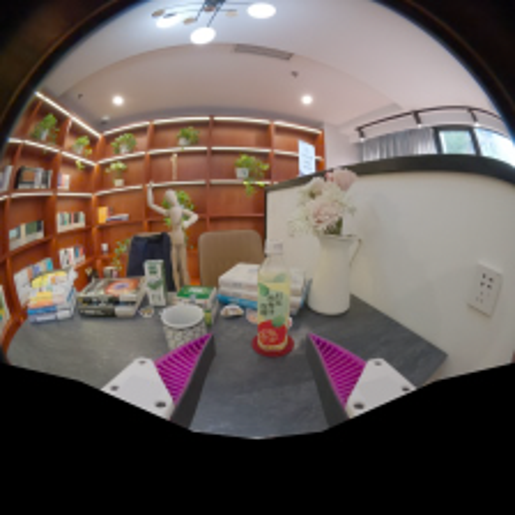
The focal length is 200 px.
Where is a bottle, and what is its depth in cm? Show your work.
Location: (272, 339)
Edges: (258, 297), (288, 297)
Apparent span = 288 - 258 = 30 px
Real span ≈ 5.1 cm
Depth = focal length × real span / apparent span = 200 × 5.1 / 30 = 34.0 cm
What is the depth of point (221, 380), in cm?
28.6
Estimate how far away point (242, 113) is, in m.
2.138
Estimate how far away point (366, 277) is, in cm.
55.1
